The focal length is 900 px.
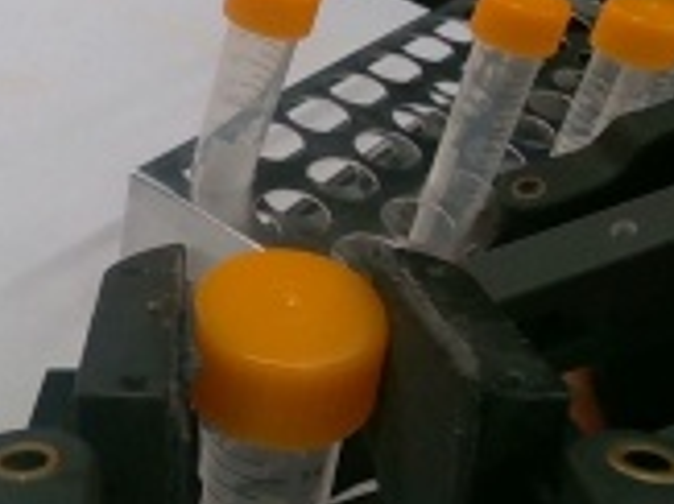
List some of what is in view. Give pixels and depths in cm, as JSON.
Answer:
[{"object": "orange cap", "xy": [291, 344], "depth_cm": 9.2}]

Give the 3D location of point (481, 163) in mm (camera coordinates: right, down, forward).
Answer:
(36, -22, 242)

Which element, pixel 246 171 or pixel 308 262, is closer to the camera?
pixel 308 262

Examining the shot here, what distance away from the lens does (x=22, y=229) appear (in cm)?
30.5

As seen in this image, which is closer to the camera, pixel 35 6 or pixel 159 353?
pixel 159 353

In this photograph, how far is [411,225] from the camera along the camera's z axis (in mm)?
237

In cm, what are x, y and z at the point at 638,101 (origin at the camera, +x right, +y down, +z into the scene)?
(7.2, -3.6, 23.7)

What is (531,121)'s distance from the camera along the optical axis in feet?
0.960

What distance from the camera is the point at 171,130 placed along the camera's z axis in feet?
1.242

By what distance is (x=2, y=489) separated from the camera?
0.207 ft

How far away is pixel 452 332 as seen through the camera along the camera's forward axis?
0.087 m

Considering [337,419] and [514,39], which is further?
[514,39]

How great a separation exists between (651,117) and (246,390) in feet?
0.289

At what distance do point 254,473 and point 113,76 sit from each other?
0.333 metres

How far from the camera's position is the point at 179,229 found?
225 millimetres

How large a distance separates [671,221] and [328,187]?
0.116 metres

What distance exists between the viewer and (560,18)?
21.8 centimetres

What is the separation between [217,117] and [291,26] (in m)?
0.030
